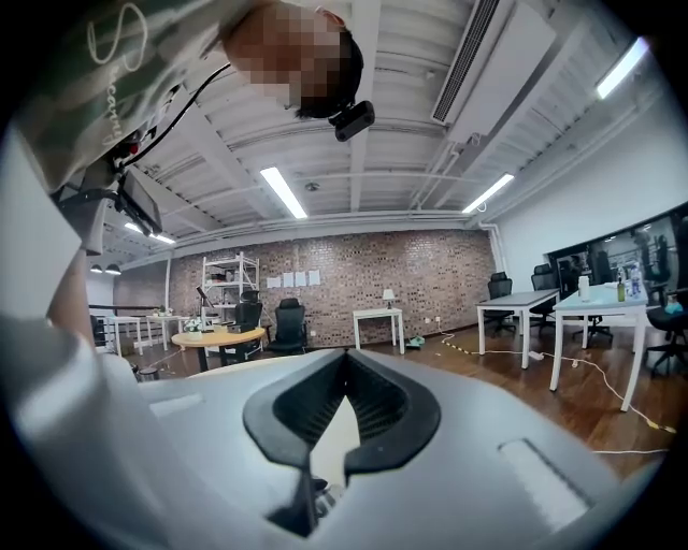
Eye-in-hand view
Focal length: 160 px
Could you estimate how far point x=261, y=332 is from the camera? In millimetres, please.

Looks like 1575mm.

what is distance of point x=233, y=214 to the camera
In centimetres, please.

Somewhere near 301.2cm.

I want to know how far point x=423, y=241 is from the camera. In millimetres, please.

Roughly 3393mm from the viewpoint.

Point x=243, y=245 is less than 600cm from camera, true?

yes

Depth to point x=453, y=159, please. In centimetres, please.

164.6cm from the camera.

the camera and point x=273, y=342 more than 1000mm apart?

yes

